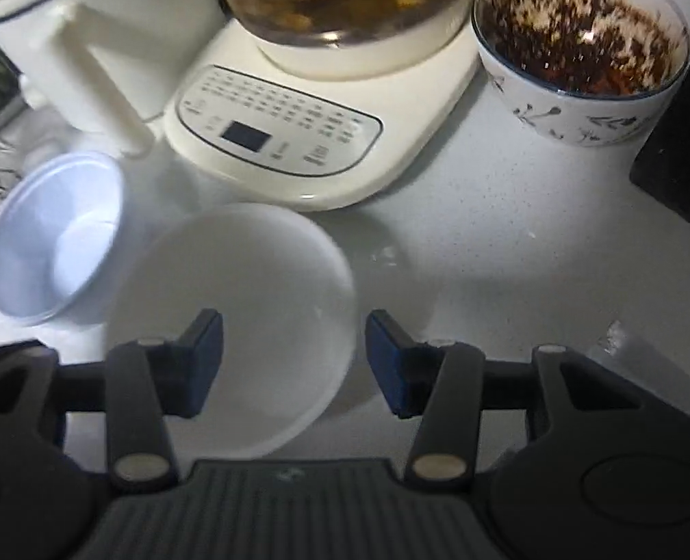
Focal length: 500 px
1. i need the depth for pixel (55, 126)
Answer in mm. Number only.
377
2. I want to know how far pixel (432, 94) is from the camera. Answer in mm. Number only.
257
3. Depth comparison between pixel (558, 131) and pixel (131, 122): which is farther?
pixel (131, 122)
